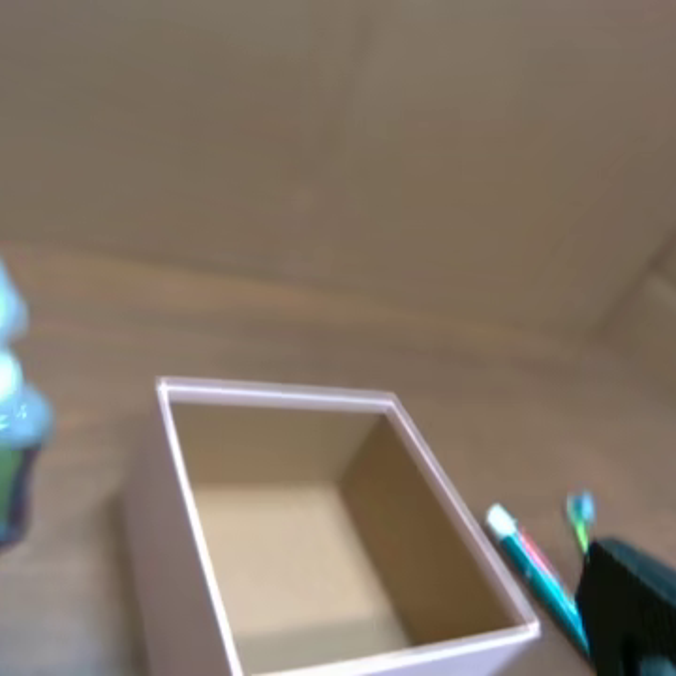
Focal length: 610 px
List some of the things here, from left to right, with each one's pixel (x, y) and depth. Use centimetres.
1. white rectangular box: [275, 528], 45.6 cm
2. teal and white marker: [526, 558], 52.1 cm

